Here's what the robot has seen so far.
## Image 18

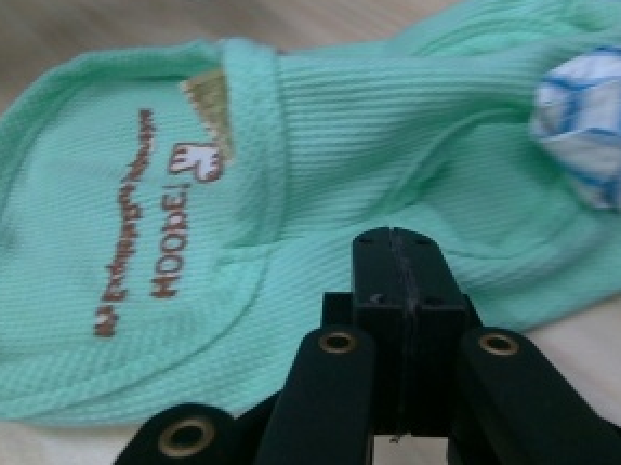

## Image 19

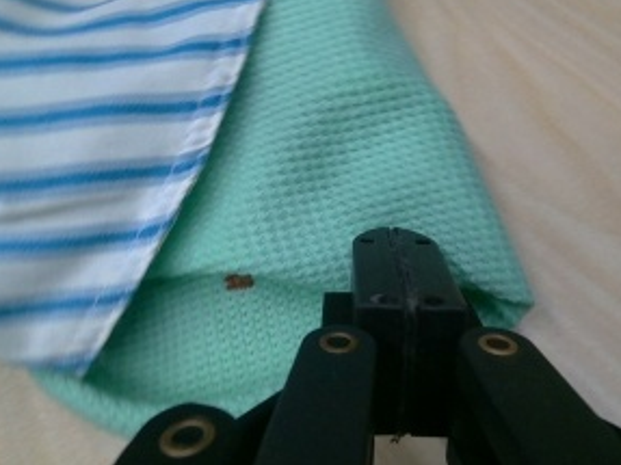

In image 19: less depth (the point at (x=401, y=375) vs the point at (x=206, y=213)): The point at (x=401, y=375)
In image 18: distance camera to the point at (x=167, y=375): 12.0 cm
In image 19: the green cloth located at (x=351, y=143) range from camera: 10.5 cm
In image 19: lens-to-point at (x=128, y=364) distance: 9.9 cm
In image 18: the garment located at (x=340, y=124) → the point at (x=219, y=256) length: 6.1 cm
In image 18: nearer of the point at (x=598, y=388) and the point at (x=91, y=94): The point at (x=598, y=388)
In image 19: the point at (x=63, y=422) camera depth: 11.5 cm
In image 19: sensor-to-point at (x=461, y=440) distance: 6.8 cm
